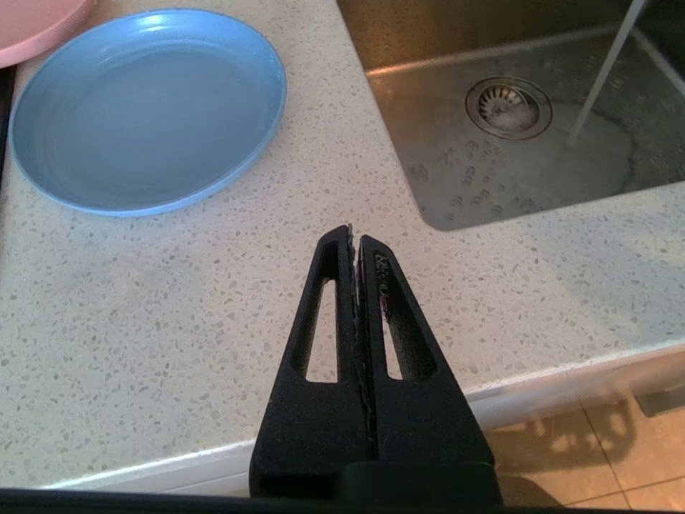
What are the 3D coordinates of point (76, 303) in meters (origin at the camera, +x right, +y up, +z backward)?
(-0.163, -0.028, -0.270)

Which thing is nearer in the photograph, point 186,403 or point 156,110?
point 186,403

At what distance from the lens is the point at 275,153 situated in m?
0.324

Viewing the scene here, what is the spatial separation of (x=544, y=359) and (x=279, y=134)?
22.3 centimetres

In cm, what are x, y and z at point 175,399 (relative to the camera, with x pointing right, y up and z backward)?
(-9.1, -7.8, -24.5)

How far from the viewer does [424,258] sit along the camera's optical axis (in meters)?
0.289

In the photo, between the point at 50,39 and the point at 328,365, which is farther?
the point at 50,39

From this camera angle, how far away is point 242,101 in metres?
0.342

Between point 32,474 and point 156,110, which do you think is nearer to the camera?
point 32,474

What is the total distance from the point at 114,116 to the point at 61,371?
194 mm

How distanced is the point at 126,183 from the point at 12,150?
0.080m

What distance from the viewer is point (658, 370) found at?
0.305 metres

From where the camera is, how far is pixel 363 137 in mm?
331

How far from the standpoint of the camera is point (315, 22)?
1.253ft

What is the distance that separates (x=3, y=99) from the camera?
0.344 m

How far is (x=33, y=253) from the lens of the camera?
285 mm

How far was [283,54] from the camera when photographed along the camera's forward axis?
366 mm

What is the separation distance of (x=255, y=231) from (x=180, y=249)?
48 mm

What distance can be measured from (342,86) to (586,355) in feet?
0.797

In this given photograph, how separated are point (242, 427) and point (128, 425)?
2.46 inches

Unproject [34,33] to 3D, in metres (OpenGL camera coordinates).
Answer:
(-0.257, 0.187, -0.367)
